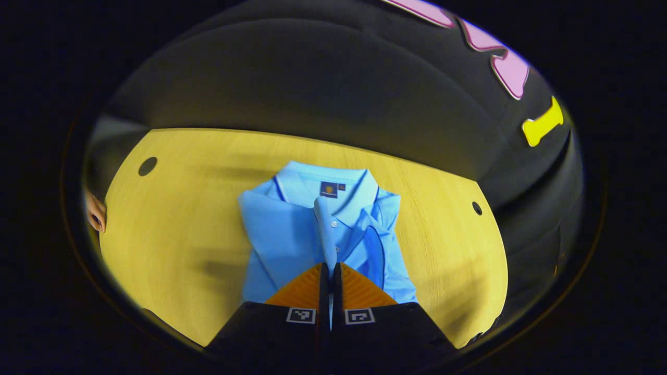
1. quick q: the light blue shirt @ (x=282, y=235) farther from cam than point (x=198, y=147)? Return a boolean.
false
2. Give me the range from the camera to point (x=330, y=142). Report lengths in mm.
339 mm
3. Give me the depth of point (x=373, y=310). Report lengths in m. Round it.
0.06 m
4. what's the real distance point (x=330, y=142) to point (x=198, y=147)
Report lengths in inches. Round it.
11 in
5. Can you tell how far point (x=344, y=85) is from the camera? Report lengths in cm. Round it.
18 cm
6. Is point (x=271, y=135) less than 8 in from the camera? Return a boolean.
false
